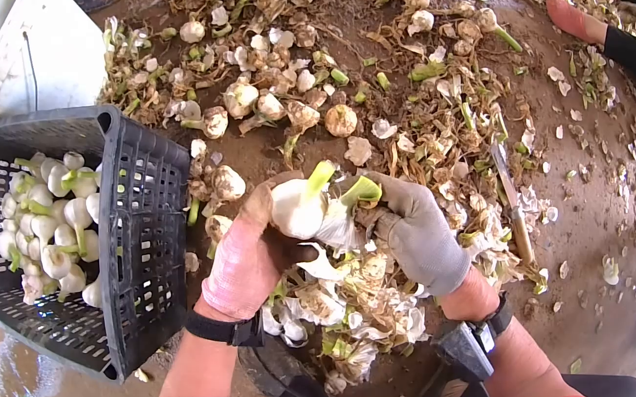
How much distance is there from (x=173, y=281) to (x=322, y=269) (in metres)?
0.245

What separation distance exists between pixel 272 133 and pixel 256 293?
0.923 ft

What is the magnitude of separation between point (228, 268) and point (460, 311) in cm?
21.8

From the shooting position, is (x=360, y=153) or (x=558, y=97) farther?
(x=558, y=97)

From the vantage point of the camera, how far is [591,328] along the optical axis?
506 millimetres

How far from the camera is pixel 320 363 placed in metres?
0.447

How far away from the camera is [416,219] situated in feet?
0.810

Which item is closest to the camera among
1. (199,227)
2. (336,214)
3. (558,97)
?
(336,214)

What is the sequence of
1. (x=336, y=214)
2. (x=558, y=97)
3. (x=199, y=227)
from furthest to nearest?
(x=558, y=97) > (x=199, y=227) > (x=336, y=214)

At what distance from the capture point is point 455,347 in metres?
0.219

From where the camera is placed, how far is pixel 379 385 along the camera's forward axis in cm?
46.7

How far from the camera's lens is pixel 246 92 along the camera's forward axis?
1.433ft

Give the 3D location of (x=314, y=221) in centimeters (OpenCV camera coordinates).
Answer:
(-0.3, 2.1, 27.0)

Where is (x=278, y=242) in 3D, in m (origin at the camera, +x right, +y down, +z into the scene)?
(-0.040, 0.045, 0.303)

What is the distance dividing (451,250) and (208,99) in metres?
0.438

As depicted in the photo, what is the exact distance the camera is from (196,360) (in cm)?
23.3

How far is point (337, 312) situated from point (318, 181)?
0.793 ft

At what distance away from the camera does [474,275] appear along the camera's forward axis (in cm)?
24.2

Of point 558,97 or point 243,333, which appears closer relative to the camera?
point 243,333

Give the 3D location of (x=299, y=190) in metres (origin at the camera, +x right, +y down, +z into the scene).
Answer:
(-0.016, -0.007, 0.262)

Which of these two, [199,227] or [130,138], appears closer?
[130,138]

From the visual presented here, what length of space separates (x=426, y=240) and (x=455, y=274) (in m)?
0.043

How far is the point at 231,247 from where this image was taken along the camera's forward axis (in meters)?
0.239
